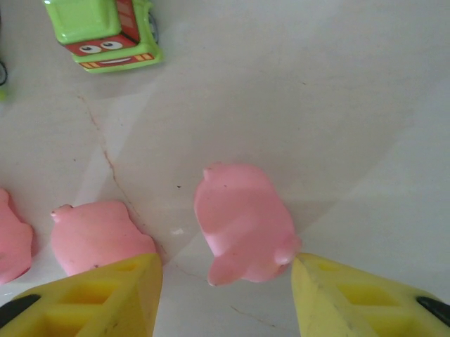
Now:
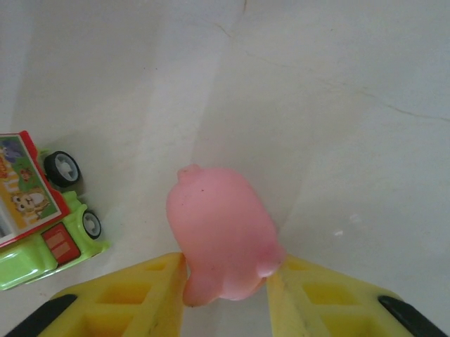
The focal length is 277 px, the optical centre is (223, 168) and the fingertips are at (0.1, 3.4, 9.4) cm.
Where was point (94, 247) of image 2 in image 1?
[152, 46]
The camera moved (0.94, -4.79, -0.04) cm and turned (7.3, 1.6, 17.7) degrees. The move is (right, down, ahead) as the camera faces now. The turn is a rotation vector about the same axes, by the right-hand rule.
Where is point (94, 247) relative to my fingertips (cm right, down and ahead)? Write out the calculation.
In image 1: (152, 46)
Lens distortion: small
With the camera's turn undone = (152, 46) rotated by (-7.3, -1.6, -17.7) degrees = (119, 112)
Shift in y = 112 − 247 = -135 px
Pixels from centre = 112 − 168 = -56 px
Depth = (focal length × move down − pixels from centre × move ahead) ÷ shift = (277 × (-4.79) − (-56) × (-0.04)) ÷ (-135) = (-1326.83 − 2.24) ÷ (-135) = -1329.07 ÷ (-135) = 9.8 cm
Right of the camera = (x − centre x) × depth ÷ focal length = (94 − 223) × 9.8 ÷ 277 = -4.6 cm
Down from the camera = (y − centre y) × depth ÷ focal length = (247 − 168) × 9.8 ÷ 277 = 2.8 cm
Offset = (right, down, depth) − fingertips = (-4.6, 2.8, 9.8) − (0.1, 3.4, 9.4) = (-4.7, -0.6, 0.4) cm
Would closing now pinch that exact spot? maybe
